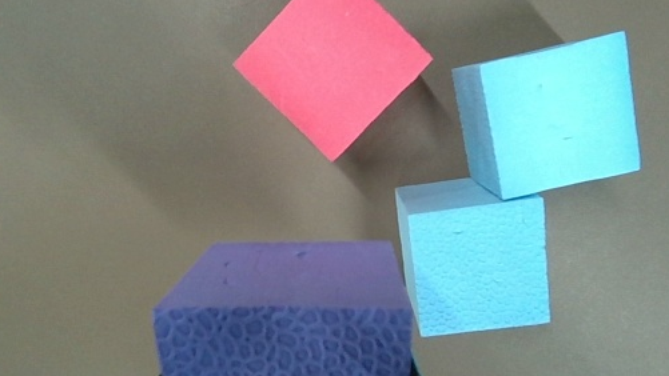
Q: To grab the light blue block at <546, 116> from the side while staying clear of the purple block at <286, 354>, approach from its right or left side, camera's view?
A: right
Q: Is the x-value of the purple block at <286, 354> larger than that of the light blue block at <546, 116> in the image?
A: no
